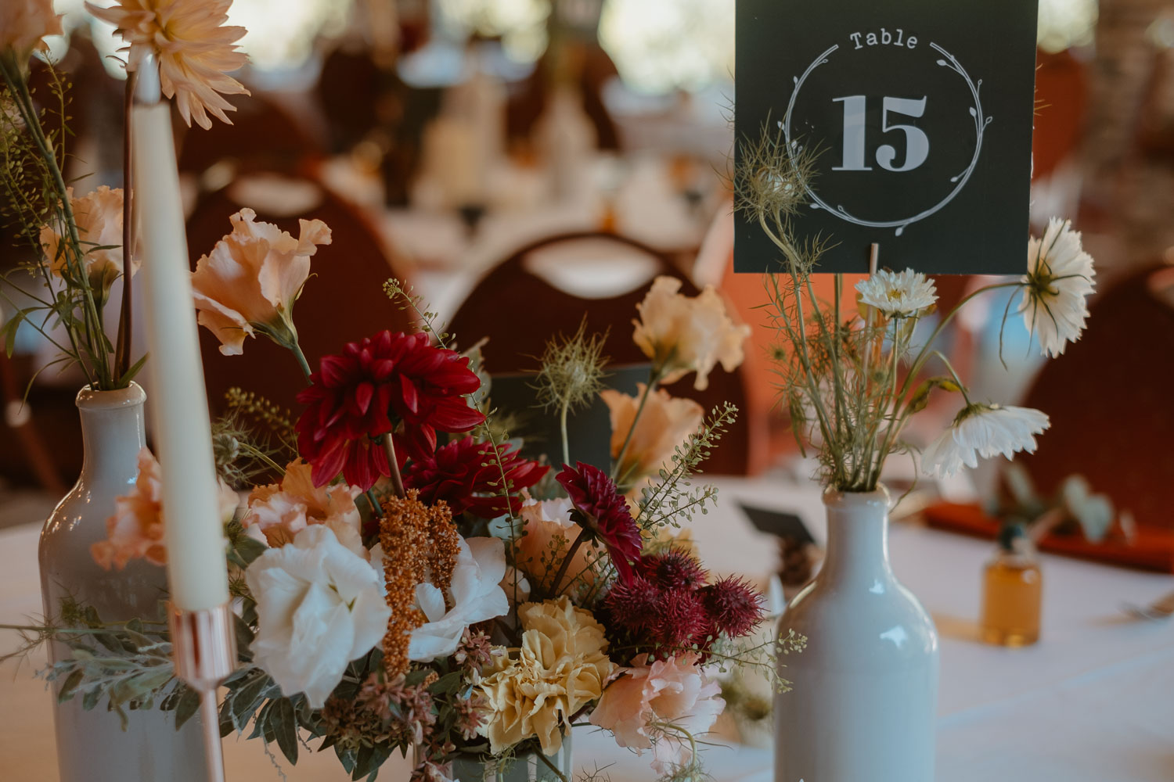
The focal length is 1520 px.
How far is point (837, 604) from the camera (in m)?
0.777
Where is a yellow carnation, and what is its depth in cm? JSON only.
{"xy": [545, 676], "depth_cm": 69.5}
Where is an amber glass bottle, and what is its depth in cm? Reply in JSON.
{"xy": [1012, 591], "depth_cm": 105.3}
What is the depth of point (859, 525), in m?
0.779
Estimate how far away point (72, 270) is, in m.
0.770
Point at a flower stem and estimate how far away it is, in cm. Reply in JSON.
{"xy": [126, 237], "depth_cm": 75.2}
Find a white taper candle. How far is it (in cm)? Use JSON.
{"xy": [174, 364], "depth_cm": 59.1}
